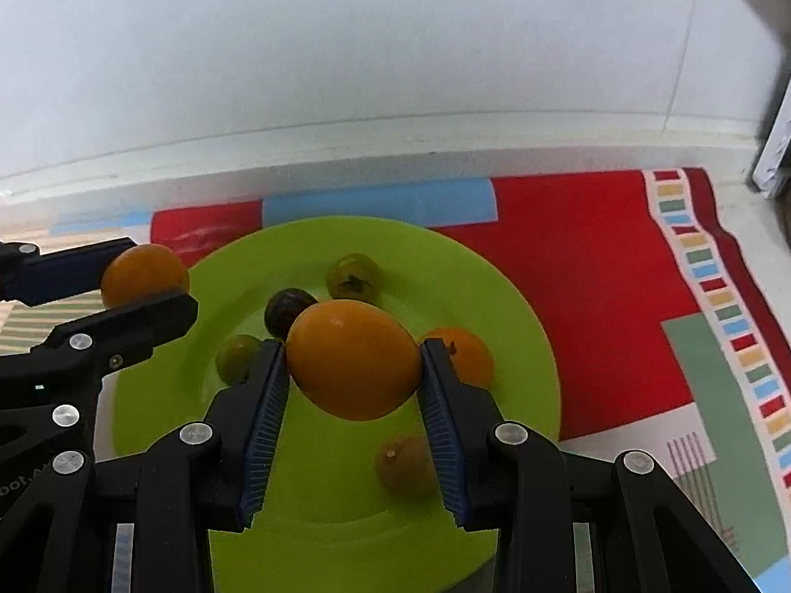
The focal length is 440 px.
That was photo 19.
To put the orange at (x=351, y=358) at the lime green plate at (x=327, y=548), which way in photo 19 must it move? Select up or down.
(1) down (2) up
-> 1
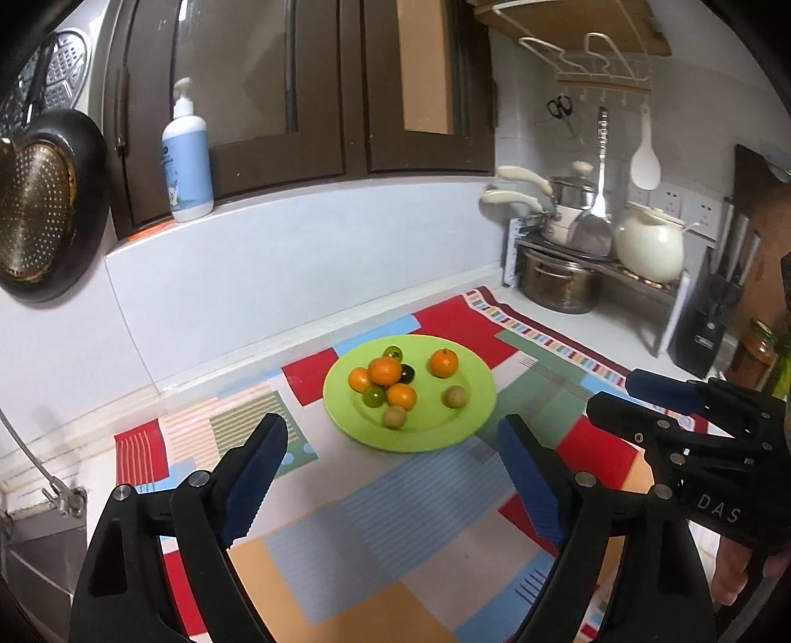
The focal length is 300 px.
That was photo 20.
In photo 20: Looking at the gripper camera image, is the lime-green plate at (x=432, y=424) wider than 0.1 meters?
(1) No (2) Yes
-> 2
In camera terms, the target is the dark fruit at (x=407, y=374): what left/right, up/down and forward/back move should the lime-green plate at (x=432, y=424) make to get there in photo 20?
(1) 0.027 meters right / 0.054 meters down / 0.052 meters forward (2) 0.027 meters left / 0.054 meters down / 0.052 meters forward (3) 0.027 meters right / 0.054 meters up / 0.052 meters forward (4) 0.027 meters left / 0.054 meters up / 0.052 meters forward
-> 4
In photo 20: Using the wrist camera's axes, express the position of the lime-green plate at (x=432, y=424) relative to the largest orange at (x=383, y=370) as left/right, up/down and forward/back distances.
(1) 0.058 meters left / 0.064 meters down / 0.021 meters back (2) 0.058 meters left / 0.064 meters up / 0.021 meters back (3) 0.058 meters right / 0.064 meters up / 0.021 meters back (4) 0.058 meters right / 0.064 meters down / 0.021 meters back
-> 4
